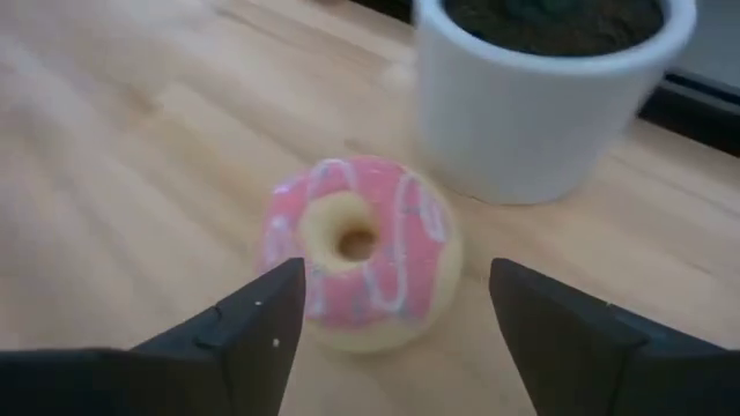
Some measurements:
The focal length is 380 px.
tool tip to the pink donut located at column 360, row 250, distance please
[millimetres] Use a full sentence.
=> From the end effector fingertips to the pink donut located at column 360, row 250 it is 45 millimetres.
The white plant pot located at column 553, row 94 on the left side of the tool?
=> no
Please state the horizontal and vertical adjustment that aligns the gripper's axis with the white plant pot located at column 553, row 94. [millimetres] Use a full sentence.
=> The in-plane displacement from the gripper axis to the white plant pot located at column 553, row 94 amounts to 50 millimetres to the right and 48 millimetres up.
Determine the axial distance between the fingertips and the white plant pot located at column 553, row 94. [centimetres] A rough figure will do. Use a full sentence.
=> Moving straight along its axis, the tool tip reaches the level of the white plant pot located at column 553, row 94 after 3 centimetres.
